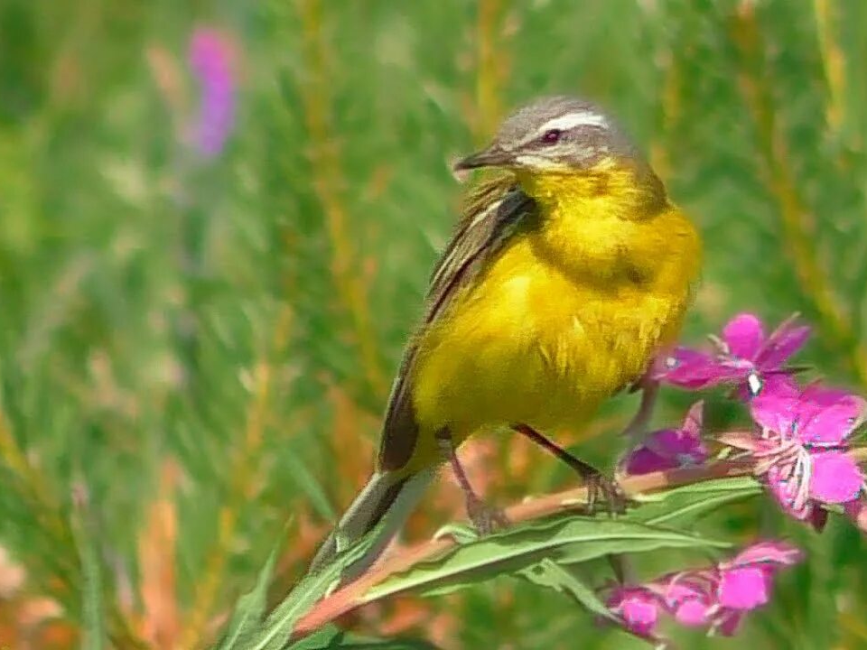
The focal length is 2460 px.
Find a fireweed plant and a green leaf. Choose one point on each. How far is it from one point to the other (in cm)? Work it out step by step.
Fireweed plant: at (737, 466), depth ≈ 45.0 cm
Green leaf: at (532, 552), depth ≈ 43.8 cm
Gap across the image ≈ 4.0 cm
Depth gap = 45.0 − 43.8 = 1.2 cm
Total distance = √(gap across the image² + depth gap²) = √(4.0² + 1.2²) = 4.2 cm
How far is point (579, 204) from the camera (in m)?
0.581
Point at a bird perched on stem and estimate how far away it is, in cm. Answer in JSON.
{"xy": [531, 309], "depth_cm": 55.6}
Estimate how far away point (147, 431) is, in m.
0.654
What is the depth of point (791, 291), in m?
0.606
